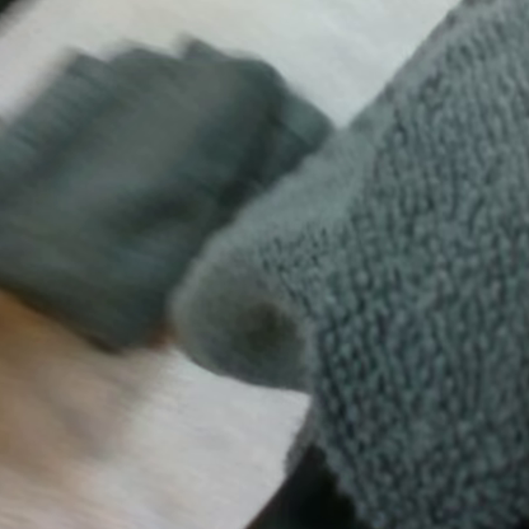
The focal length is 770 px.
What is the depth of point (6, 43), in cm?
49.7
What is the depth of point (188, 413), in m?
0.350
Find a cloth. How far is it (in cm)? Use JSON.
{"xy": [85, 210], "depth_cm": 34.4}
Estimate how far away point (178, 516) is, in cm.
32.9
